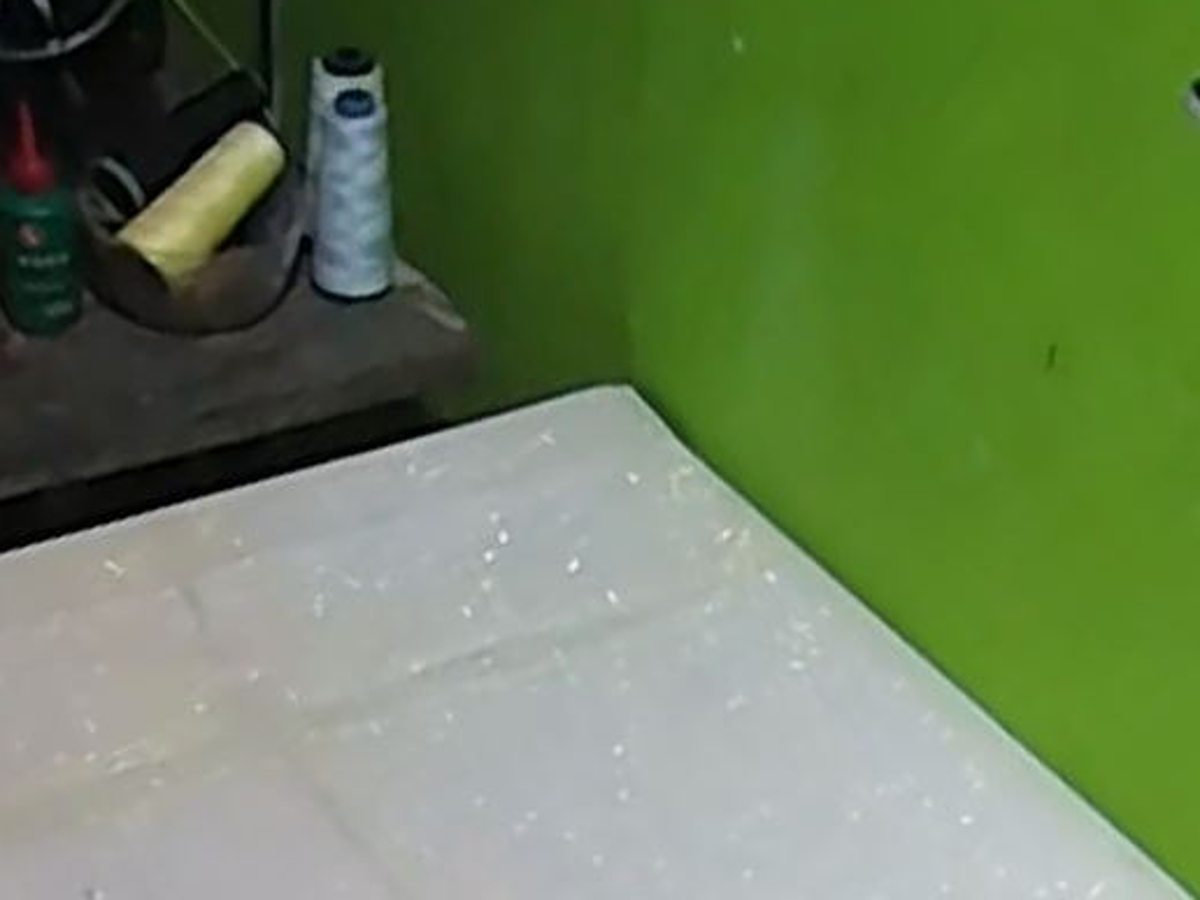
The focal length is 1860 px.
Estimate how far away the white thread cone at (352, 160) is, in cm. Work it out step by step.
Opposite edges: (345, 48), (353, 303)
Real span ≈ 14.4 cm
Apparent span = √((353 − 345)² + (303 − 48)²) = 255 px
Distance = focal length × real span / apparent span = 1860 × 14.4 / 255 = 105.0 cm
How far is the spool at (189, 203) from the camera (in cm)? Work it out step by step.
Opposite edges: (144, 263), (278, 140)
Real span ≈ 9.9 cm
Apparent span = √((278 − 144)² + (263 − 140)²) = 182 px
Distance = focal length × real span / apparent span = 1860 × 9.9 / 182 = 101.2 cm
